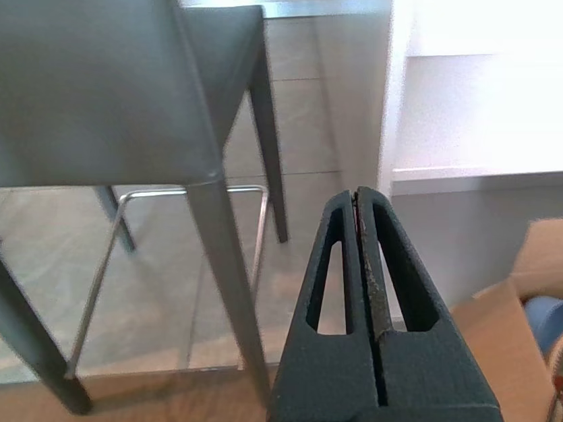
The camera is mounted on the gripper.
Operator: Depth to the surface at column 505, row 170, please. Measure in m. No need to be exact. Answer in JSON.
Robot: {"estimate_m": 0.54}
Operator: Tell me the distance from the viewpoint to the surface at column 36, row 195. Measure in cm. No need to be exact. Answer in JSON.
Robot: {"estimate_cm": 132}
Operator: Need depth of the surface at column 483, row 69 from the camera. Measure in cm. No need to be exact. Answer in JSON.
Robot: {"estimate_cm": 71}
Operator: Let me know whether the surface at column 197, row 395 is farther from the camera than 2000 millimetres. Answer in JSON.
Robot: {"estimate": false}
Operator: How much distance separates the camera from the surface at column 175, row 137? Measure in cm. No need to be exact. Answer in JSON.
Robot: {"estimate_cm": 41}
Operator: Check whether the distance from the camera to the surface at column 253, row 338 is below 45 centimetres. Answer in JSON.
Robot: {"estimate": false}
